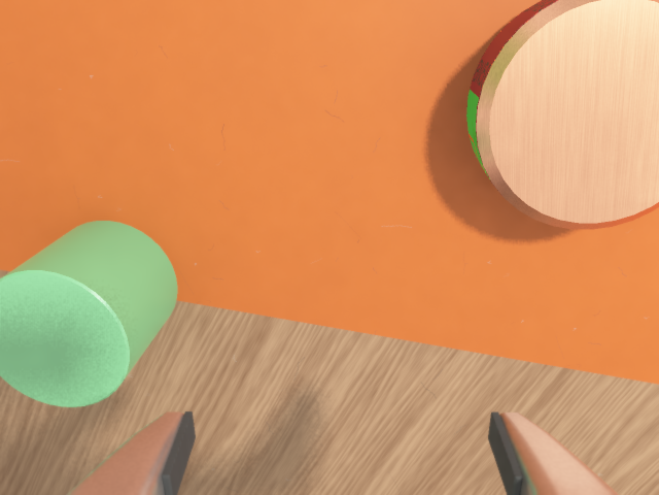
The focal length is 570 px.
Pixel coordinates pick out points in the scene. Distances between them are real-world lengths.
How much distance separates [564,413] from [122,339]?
0.700ft

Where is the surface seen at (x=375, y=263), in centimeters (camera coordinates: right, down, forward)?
(2.1, 0.7, 26.5)

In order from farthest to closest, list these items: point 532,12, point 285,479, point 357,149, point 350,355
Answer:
point 285,479
point 350,355
point 357,149
point 532,12

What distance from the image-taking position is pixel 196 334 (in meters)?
0.289

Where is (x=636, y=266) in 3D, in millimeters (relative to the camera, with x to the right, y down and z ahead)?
(136, 8, 254)

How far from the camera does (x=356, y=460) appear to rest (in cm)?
31.0

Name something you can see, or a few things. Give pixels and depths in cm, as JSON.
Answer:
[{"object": "cylinder", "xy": [83, 312], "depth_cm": 22.1}, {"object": "can", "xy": [571, 111], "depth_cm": 19.9}]

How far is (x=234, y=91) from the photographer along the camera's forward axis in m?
0.242

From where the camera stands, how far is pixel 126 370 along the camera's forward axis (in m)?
0.230

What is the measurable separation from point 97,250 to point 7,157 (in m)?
0.069

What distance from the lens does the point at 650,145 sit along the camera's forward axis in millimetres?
201

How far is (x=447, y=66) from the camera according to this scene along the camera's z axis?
9.06 inches

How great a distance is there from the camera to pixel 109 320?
0.725 feet

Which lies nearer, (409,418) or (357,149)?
(357,149)

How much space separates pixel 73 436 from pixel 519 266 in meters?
0.257

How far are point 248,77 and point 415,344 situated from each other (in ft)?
0.479

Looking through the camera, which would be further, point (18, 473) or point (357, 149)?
point (18, 473)

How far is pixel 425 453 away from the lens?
0.304 meters
